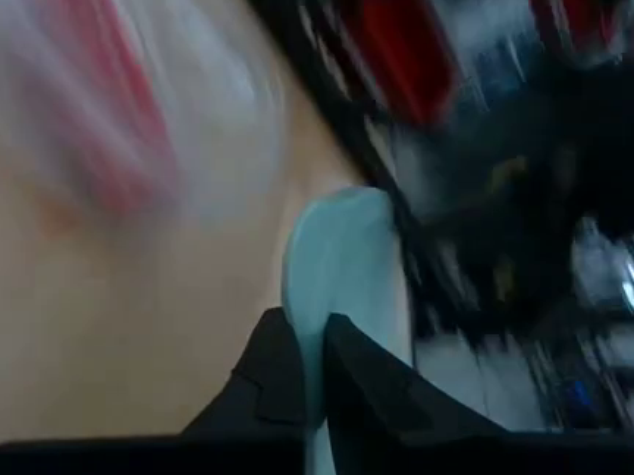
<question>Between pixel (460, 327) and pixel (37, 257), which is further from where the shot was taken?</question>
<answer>pixel (460, 327)</answer>
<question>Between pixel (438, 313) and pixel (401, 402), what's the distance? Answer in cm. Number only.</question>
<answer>72.2</answer>
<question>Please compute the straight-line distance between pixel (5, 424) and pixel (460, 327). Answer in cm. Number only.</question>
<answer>71.8</answer>
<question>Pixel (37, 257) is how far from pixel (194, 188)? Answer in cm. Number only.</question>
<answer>12.5</answer>
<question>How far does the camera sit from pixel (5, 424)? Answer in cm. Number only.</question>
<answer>14.8</answer>
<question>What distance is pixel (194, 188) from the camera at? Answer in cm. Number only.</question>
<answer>29.4</answer>
